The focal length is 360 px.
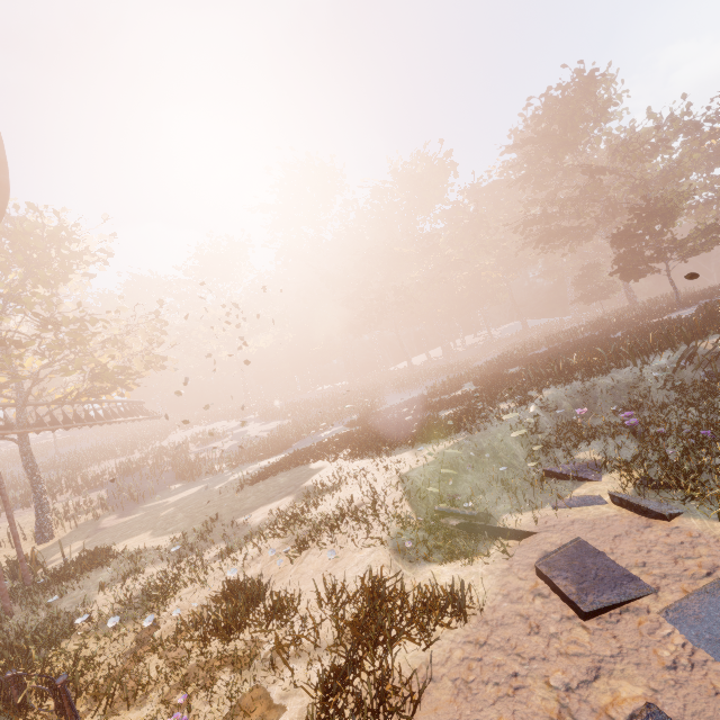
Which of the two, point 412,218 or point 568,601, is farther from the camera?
point 412,218

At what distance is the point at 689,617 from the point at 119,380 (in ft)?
94.2

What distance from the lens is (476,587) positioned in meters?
6.14

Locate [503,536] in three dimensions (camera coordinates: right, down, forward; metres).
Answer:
(2.83, 3.48, 7.11)

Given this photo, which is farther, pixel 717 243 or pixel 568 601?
pixel 717 243

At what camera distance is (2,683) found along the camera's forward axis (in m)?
7.06

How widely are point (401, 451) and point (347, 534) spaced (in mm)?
5138

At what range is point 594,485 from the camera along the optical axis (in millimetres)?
8148

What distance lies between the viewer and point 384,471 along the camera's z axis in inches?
466

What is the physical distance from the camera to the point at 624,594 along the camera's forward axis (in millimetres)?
4891

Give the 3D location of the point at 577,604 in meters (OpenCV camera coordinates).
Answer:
(2.97, 3.34, 4.91)

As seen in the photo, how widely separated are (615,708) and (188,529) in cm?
1460

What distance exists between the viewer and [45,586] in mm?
11789

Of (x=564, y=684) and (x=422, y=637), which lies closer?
(x=564, y=684)

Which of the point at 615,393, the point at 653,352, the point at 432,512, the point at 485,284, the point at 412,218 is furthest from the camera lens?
the point at 485,284

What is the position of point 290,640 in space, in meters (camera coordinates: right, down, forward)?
(-1.13, 4.59, 5.89)

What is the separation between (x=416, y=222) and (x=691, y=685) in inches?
2377

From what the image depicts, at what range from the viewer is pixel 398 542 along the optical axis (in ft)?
25.8

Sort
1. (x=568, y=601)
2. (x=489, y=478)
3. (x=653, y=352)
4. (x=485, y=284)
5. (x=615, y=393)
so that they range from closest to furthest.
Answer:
1. (x=568, y=601)
2. (x=489, y=478)
3. (x=615, y=393)
4. (x=653, y=352)
5. (x=485, y=284)

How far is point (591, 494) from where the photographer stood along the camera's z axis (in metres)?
7.82

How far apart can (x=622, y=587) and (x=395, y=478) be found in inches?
246

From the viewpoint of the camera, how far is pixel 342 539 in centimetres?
880

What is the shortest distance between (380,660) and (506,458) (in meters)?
7.13
